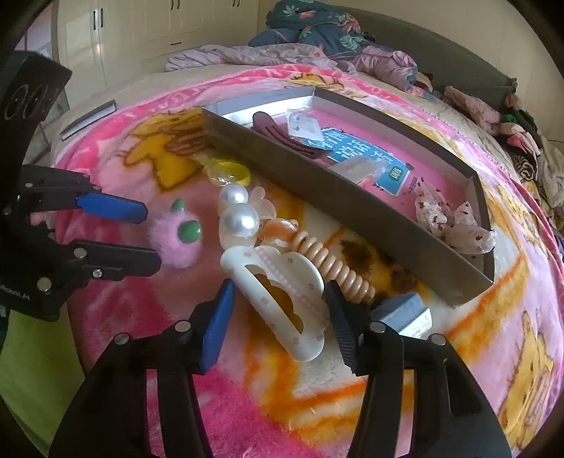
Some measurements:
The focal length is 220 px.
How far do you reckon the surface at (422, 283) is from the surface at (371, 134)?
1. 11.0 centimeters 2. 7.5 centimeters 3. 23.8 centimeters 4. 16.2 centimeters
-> 3
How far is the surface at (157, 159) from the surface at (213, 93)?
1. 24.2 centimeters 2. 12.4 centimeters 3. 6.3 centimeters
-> 1
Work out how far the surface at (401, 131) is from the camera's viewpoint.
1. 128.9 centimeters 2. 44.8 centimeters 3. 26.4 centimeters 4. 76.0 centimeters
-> 3
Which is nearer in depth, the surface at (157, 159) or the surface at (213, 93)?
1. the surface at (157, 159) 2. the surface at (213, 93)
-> 1
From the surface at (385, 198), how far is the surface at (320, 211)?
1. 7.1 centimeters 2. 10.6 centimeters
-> 1
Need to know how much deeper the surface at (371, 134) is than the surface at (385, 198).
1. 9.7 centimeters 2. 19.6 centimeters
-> 1
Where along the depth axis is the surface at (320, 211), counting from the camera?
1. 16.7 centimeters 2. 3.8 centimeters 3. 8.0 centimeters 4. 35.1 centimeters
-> 1
